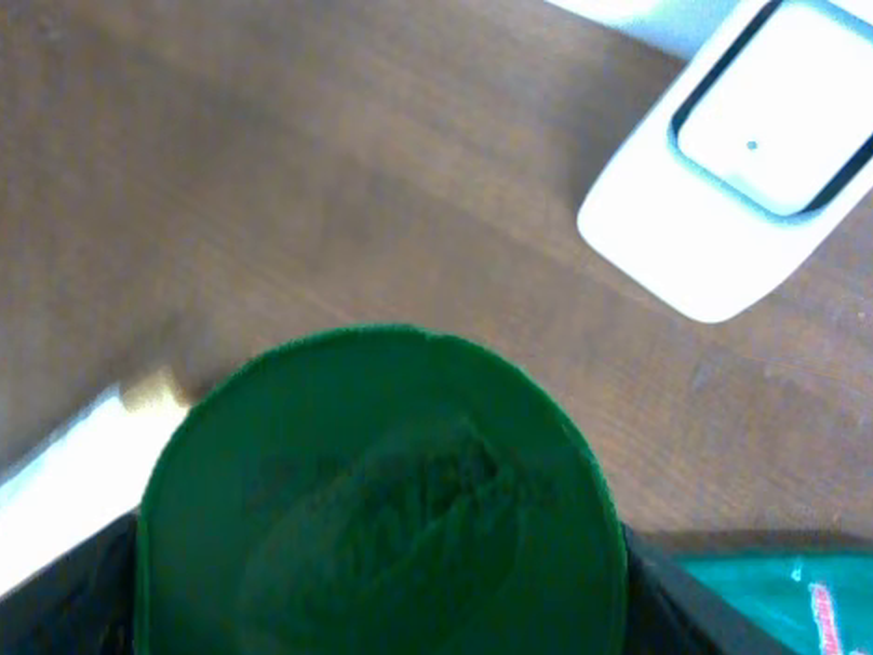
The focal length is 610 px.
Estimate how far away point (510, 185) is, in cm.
33.6
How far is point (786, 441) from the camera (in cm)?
29.3
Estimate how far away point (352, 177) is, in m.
0.34
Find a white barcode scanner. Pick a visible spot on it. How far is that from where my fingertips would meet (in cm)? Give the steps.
Where the fingertips would meet: pixel (358, 554), depth ≈ 9.5 cm
White barcode scanner: pixel (764, 146), depth ≈ 25.3 cm
Forward = object depth - fingertip depth = 25.3 - 9.5 = 15.8 cm
Right of the fingertips ≈ 17.1 cm
Down from the fingertips ≈ -11.4 cm
Distance = √(forward² + right² + down²) = √(15.8² + 17.1² + (-11.4)²) = 25.9 cm
